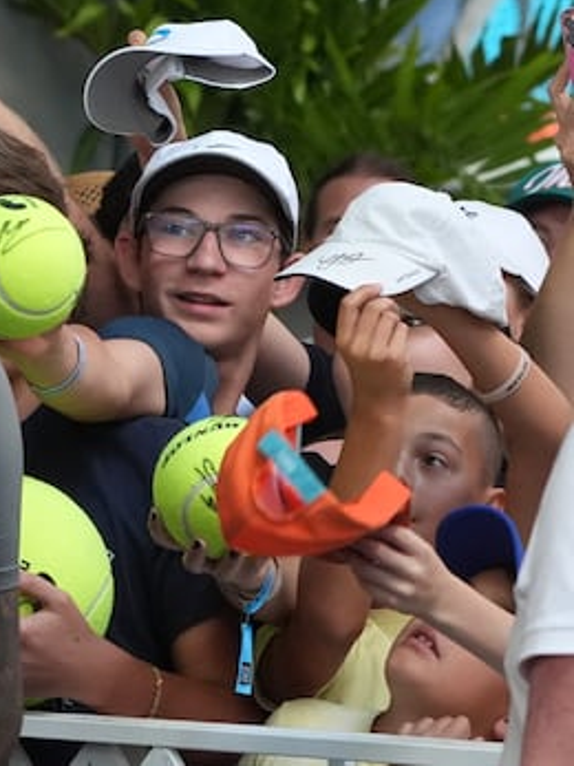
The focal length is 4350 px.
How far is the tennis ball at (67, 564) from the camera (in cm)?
653.5
